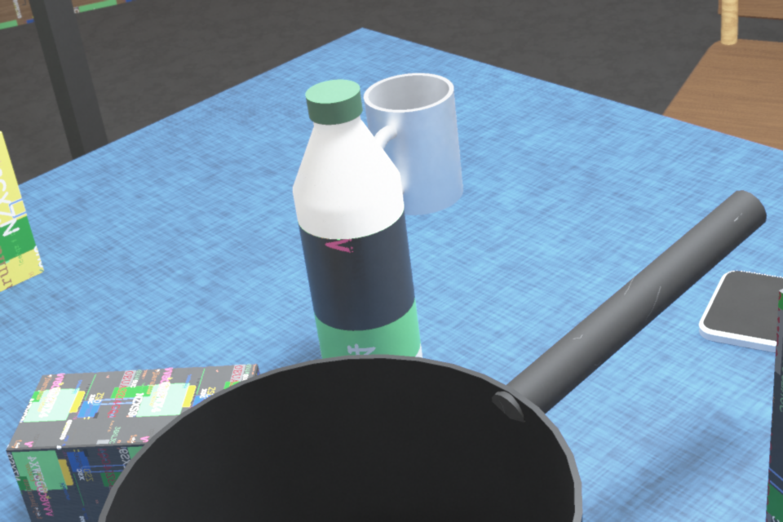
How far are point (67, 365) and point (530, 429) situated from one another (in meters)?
0.380

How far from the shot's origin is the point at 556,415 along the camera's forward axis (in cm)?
72.8

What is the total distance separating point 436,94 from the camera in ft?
3.112

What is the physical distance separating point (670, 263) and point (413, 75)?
1.274 feet

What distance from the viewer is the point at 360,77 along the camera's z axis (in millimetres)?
1166

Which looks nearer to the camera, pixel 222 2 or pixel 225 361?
pixel 225 361

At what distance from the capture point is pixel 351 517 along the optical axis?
0.651 metres

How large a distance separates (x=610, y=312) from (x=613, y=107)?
0.497 meters

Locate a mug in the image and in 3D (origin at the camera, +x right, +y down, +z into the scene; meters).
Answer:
(418,138), at (0.020, -0.088, 0.907)

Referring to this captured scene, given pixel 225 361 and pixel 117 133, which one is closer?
pixel 225 361

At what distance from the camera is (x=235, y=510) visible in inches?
24.38

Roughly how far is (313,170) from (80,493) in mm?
211

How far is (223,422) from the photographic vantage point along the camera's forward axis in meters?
0.596

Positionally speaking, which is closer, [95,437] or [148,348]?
[95,437]

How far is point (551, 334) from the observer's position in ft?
2.607

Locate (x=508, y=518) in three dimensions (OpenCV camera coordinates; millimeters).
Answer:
(56, 124, 610)

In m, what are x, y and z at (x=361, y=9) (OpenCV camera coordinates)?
(-0.091, -0.765, 3.849)

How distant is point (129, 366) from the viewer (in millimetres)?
817
